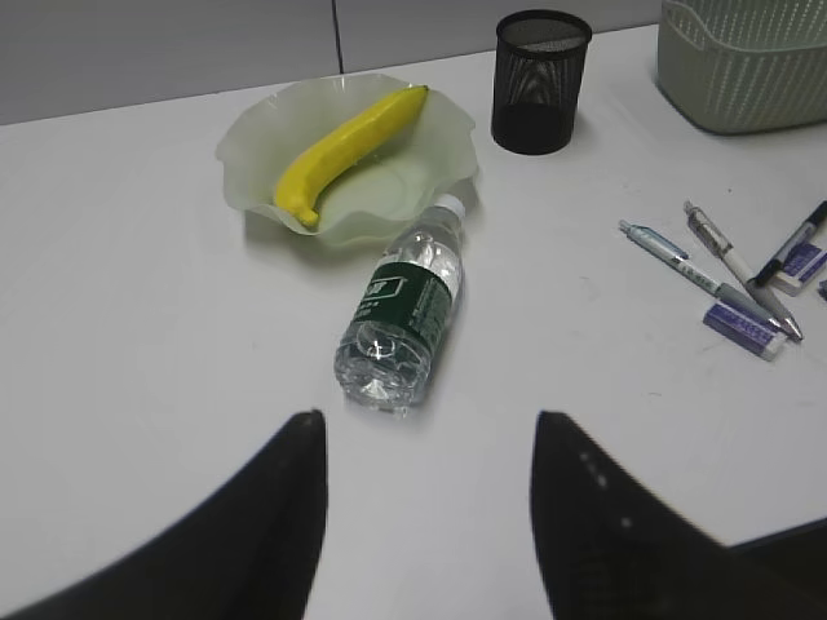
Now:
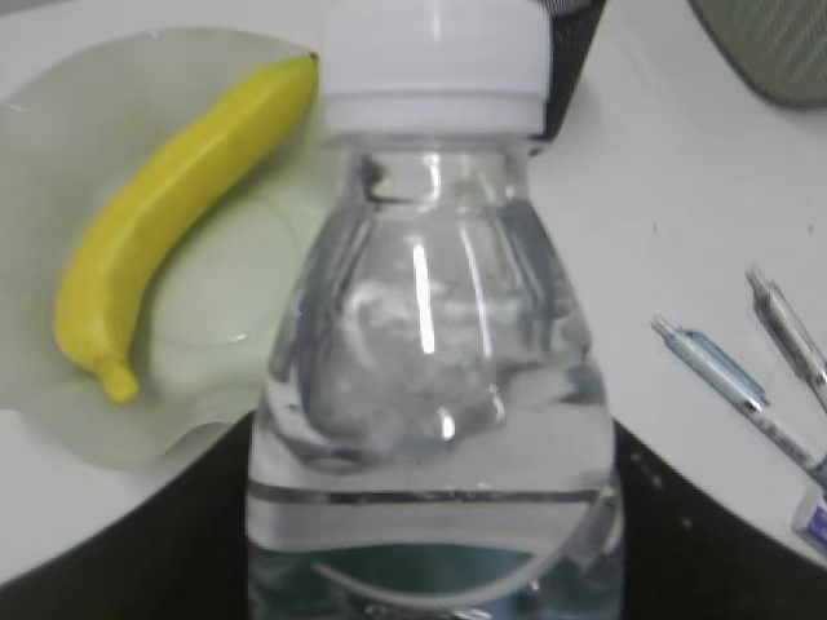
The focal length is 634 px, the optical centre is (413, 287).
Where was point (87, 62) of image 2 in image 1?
[306, 87]
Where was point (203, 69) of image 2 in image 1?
[364, 94]
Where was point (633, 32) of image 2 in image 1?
[619, 99]
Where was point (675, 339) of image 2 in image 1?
[630, 230]
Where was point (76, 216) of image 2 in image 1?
[288, 162]
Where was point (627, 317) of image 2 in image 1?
[603, 224]
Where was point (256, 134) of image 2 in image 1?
[389, 121]
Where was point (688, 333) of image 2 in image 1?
[639, 227]
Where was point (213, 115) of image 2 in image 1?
[367, 111]
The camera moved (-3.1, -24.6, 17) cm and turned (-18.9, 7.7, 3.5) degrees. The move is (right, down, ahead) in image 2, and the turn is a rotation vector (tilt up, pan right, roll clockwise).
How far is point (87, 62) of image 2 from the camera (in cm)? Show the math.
Match in image 1: (306, 87)
Lens distortion: small
Without the rotation = (306, 87) rotated by (18.9, -7.7, -3.5) degrees = (163, -183)
Parallax in y = -183 - 62 = -245 px
Pixels from centre = -183 - 287 = -470 px
Depth = (focal length × move down - pixels from centre × move ahead) / parallax = (634 × (-24.6) - (-470) × 17) / (-245) = (-15596.4 - (-7990)) / (-245) = -7606.4 / (-245) = 31.0 cm
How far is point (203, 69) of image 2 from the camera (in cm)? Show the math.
Match in image 1: (364, 94)
Lens distortion: small
Without the rotation = (364, 94) rotated by (18.9, -7.7, -3.5) degrees = (237, -172)
Parallax in y = -172 - 69 = -241 px
Pixels from centre = -172 - 287 = -459 px
Depth = (focal length × move down - pixels from centre × move ahead) / parallax = (634 × (-24.6) - (-459) × 17) / (-241) = (-15596.4 - (-7803)) / (-241) = -7793.4 / (-241) = 32.3 cm
